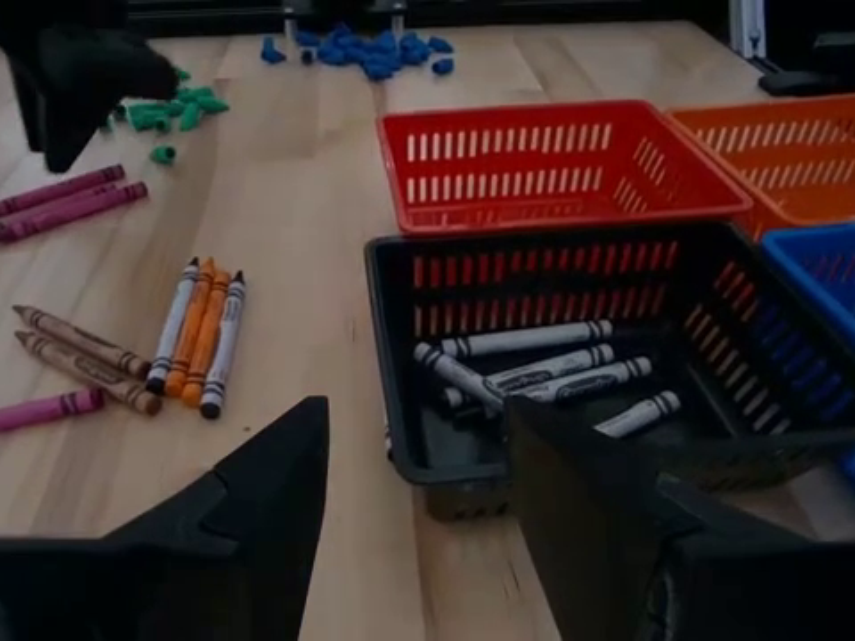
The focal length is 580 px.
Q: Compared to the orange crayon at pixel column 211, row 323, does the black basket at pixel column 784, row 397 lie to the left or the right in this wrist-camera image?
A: right
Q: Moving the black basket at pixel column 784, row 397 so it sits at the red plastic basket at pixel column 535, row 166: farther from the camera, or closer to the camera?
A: farther
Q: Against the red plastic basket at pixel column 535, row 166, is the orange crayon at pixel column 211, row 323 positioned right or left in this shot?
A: left
